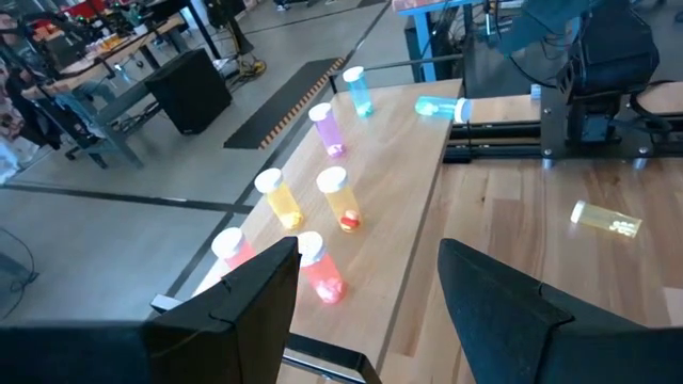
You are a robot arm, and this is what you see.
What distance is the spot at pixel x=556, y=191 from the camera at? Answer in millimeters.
Roughly 463 millimeters.
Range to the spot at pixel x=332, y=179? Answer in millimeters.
Roughly 291 millimeters.
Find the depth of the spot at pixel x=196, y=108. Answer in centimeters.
Roughly 318.3 centimeters.
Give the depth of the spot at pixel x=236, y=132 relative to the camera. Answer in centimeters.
Roughly 297.9 centimeters.
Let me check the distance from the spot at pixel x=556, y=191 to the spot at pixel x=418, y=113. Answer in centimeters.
Roughly 21.7 centimeters.
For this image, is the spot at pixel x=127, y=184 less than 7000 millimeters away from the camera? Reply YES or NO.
YES.
